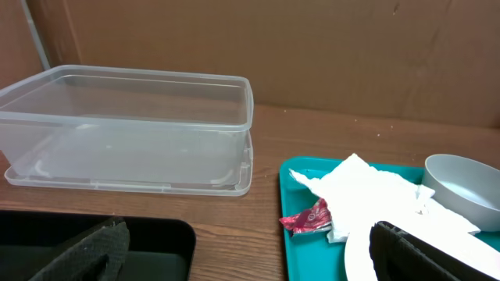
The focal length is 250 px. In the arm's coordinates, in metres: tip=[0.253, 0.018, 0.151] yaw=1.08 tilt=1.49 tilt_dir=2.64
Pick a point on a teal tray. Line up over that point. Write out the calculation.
Teal tray: at (315, 257)
Where the gripper would land: below the picture
Gap right in the picture: about 0.084 m
Gap up in the picture: about 0.103 m
Picture right, in the arm's axes = (cos(yaw), sin(yaw)) = (cos(1.08), sin(1.08)) = (0.471, 0.882)
Picture up, in the arm's axes = (-sin(yaw), cos(yaw)) = (-0.882, 0.471)
Move = gap right * picture right + gap up * picture up = 0.084 * (0.471, 0.882) + 0.103 * (-0.882, 0.471) = (-0.051, 0.123) m
New position = tip + move = (0.253, 0.018) + (-0.051, 0.123) = (0.202, 0.141) m
Length of the move = sqrt((-0.051)^2 + 0.123^2) = 0.133 m
Lined up before the move (within 0.02 m)? 0.133 >= 0.02, so no
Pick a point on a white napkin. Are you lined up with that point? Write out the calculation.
White napkin: at (365, 193)
Where the gripper would land: below the picture
Gap right in the picture: about 0.165 m
Gap up in the picture: about 0.186 m
Picture right, in the arm's axes = (cos(yaw), sin(yaw)) = (cos(1.08), sin(1.08)) = (0.471, 0.882)
Picture up, in the arm's axes = (-sin(yaw), cos(yaw)) = (-0.882, 0.471)
Move = gap right * picture right + gap up * picture up = 0.165 * (0.471, 0.882) + 0.186 * (-0.882, 0.471) = (-0.086, 0.233) m
New position = tip + move = (0.253, 0.018) + (-0.086, 0.233) = (0.167, 0.251) m
Length of the move = sqrt((-0.086)^2 + 0.233^2) = 0.248 m
Lined up (within 0.02 m)? 0.248 >= 0.02, so no
